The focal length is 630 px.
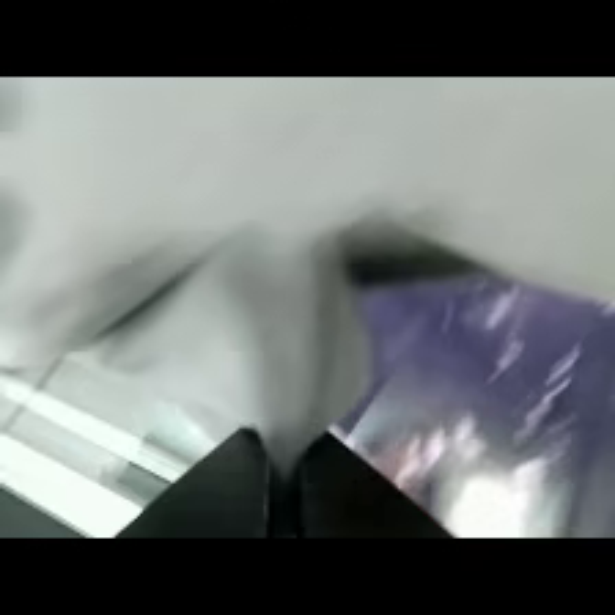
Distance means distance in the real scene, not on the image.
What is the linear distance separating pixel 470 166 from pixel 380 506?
0.353ft

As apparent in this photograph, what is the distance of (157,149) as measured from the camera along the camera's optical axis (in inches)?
8.69

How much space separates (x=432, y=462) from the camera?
0.25 meters

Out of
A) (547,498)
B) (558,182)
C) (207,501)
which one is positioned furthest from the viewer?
(547,498)

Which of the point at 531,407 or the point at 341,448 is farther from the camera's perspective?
the point at 531,407

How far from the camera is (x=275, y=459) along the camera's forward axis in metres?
0.14

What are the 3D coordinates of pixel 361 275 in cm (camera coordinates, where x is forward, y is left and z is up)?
(21.0, -3.1, 2.2)

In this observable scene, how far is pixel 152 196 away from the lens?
9.16 inches

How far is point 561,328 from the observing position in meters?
0.19

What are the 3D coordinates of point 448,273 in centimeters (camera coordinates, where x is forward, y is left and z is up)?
(19.8, -5.7, 2.1)

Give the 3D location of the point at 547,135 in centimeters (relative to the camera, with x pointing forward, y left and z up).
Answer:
(16.0, -7.1, 5.2)

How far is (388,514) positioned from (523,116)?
0.363 feet

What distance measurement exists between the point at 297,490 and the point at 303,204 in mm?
106

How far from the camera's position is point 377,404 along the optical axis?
9.59 inches

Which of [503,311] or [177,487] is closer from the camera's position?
[177,487]

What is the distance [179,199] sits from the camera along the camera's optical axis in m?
0.23

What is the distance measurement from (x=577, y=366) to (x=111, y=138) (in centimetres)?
17.5

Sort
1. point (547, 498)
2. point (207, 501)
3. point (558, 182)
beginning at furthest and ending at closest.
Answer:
point (547, 498)
point (558, 182)
point (207, 501)

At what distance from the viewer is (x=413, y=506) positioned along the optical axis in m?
0.11

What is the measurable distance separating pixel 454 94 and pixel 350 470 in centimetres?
10.3

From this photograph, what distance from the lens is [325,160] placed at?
7.67 inches

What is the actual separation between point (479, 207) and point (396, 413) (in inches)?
3.56

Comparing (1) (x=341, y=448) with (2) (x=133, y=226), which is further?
(2) (x=133, y=226)
